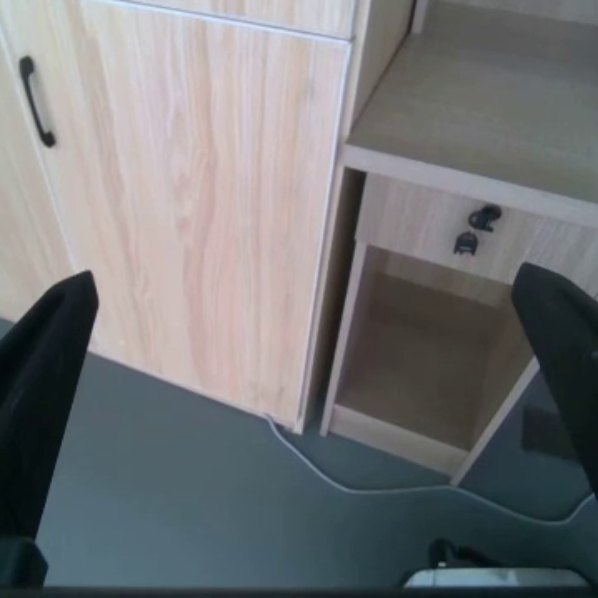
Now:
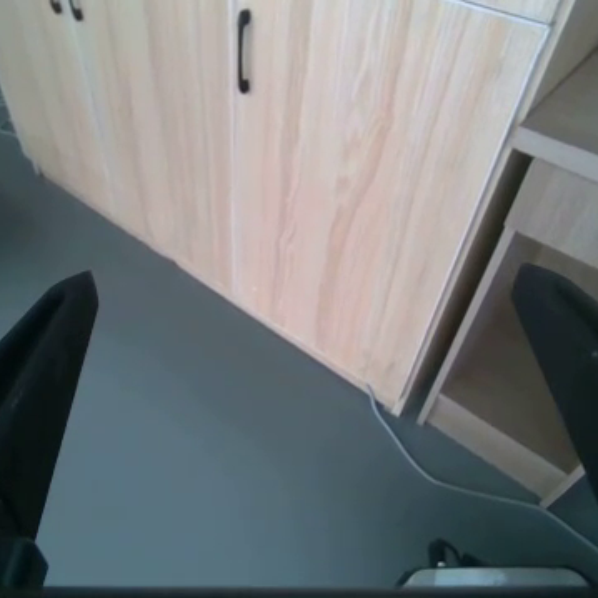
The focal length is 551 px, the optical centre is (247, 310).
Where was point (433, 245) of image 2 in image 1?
[291, 271]
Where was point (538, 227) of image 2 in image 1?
[388, 238]
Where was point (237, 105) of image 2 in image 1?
[46, 160]
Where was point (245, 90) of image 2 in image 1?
[50, 143]
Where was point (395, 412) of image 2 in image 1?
[297, 431]
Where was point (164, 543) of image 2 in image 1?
out of view
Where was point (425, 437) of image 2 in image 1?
[331, 447]
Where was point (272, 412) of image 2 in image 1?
[172, 466]
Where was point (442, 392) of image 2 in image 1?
[336, 402]
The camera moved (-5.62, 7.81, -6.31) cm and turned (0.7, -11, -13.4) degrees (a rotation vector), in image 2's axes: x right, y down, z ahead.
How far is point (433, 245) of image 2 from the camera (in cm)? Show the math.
Match in image 1: (291, 271)
Lens distortion: small
Corrected for the turn = (291, 271) rotated by (-0.7, 11, 13.4) degrees = (407, 301)
Shift in y = 301 - 245 = 56 px
Pixels from centre = 301 - 310 = -9 px
Depth = (focal length * move down - pixels from centre * move ahead) / shift = (551 * 7.81 - (-9) * (-6.31)) / 56 = (4303.31 - 56.79) / 56 = 4246.52 / 56 = 75.8 cm
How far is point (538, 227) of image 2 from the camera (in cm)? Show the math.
Match in image 1: (388, 238)
Lens distortion: small
Corrected for the turn = (388, 238) rotated by (-0.7, 11, 13.4) degrees = (520, 290)
Shift in y = 290 - 227 = 63 px
Pixels from centre = 290 - 310 = -20 px
Depth = (focal length * move down - pixels from centre * move ahead) / shift = (551 * 7.81 - (-20) * (-6.31)) / 63 = (4303.31 - 126.2) / 63 = 4177.11 / 63 = 66.3 cm
